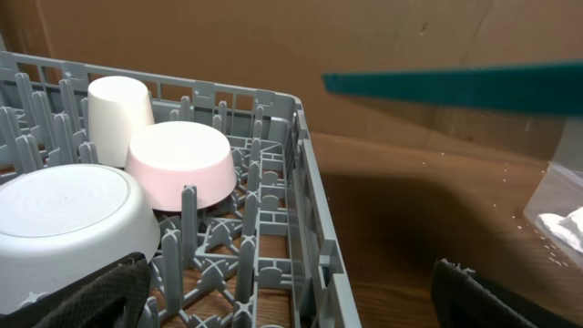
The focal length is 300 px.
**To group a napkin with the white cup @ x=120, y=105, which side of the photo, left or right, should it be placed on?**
left

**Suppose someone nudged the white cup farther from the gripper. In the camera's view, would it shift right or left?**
left

